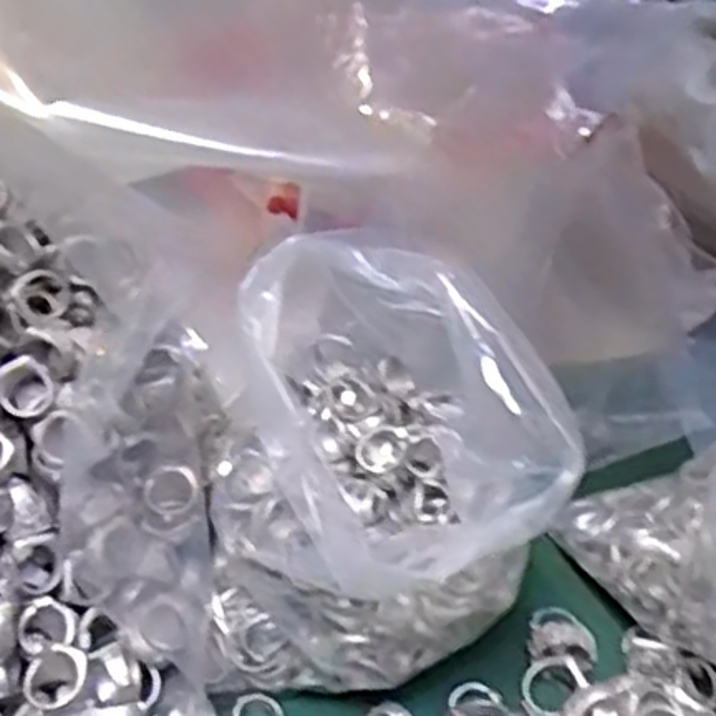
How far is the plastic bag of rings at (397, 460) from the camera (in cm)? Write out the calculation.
Edges: (377, 235), (377, 690)
Physical size ≈ 19.8 cm
Size in the image = 690 − 235 = 455 px
Focal length ≈ 1000 px
Depth = focal length × physical size / size in the image = 1000 × 19.8 / 455 = 43.5 cm
